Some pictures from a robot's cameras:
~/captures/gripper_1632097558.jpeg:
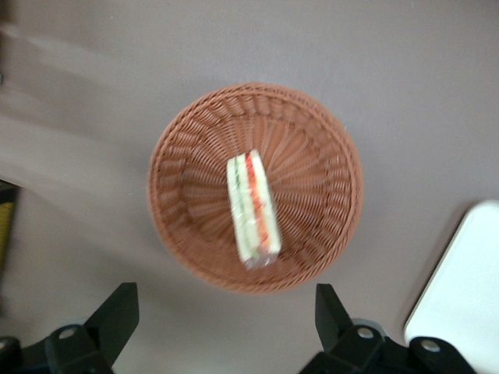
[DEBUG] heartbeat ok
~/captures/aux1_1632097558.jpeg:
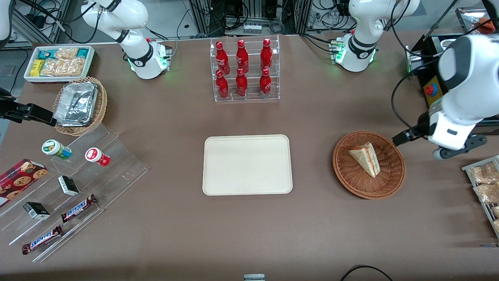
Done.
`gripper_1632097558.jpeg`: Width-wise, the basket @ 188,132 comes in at 11.3 inches.
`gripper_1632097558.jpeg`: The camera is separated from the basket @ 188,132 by 16.3 inches.
